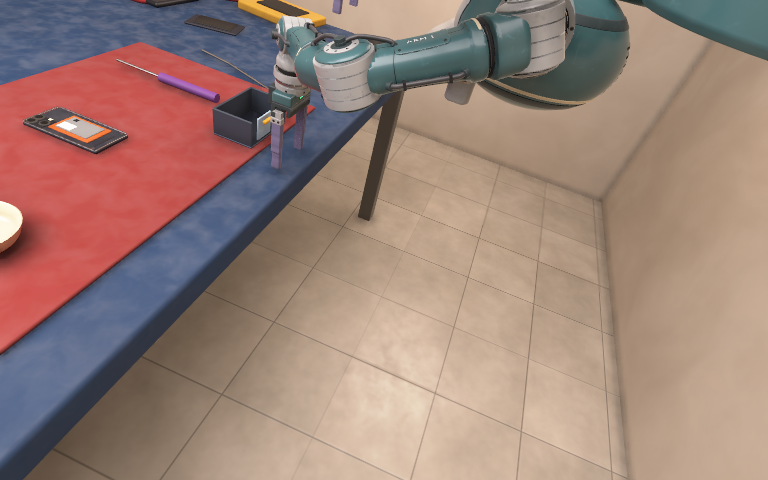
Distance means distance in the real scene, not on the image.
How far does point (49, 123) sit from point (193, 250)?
0.413 metres

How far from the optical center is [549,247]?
2.173m

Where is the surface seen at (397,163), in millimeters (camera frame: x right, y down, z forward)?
(77, -436, 2455)

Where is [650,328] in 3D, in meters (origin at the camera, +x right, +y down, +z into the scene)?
(0.968, 0.322, 1.563)

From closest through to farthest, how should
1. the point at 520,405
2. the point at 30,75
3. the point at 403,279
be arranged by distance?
the point at 30,75, the point at 520,405, the point at 403,279

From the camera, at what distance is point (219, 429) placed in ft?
3.955

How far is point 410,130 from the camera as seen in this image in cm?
276.9

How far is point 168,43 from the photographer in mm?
1195

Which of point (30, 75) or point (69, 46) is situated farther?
point (69, 46)

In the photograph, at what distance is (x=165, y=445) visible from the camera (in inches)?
45.17

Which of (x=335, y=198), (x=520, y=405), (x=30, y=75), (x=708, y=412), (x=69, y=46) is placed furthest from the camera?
(x=335, y=198)

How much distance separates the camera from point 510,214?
2.318 metres

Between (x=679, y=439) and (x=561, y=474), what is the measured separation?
345 mm

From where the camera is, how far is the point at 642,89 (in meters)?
2.209

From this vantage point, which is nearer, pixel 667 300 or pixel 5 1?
pixel 5 1

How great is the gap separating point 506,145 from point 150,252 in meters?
2.331

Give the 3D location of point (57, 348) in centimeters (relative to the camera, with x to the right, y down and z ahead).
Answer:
(-38.9, 12.9, 51.3)

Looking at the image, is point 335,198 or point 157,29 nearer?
point 157,29

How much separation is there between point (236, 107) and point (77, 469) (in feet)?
3.188

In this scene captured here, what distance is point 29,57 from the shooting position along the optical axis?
984 mm

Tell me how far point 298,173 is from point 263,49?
2.111 feet

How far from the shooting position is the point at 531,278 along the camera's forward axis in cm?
196.7

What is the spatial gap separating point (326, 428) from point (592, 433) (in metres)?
0.894
